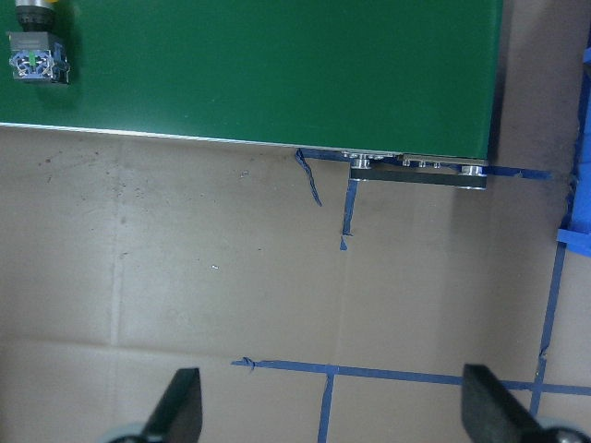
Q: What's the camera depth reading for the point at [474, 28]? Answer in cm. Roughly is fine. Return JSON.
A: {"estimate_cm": 39}
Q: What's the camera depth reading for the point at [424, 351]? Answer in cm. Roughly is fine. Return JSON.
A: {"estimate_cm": 48}
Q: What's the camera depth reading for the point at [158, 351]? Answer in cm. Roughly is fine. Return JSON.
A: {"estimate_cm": 48}
